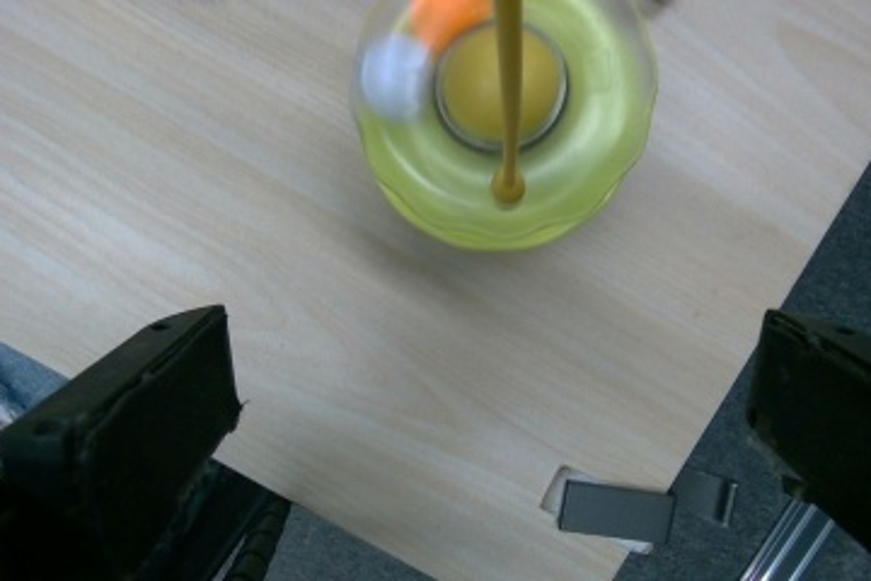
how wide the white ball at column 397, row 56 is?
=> 2.0 centimetres
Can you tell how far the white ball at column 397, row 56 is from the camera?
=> 14.6 centimetres
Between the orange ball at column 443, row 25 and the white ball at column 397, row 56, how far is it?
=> 1.5 centimetres
